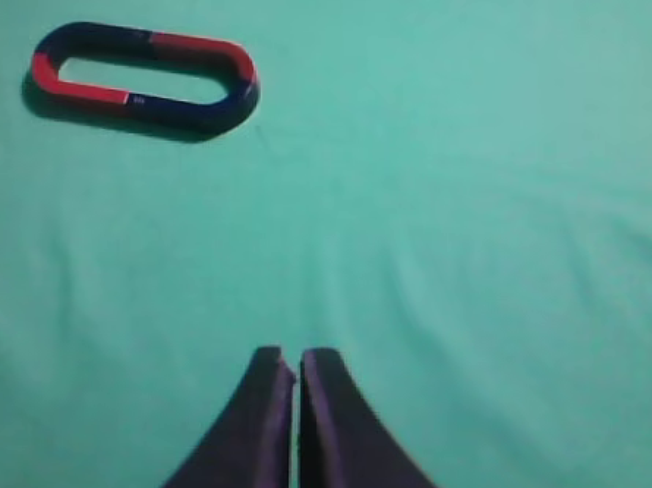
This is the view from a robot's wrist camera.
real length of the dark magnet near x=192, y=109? About 6.1 in, I think.
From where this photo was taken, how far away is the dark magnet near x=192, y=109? I'd say 18.1 in.
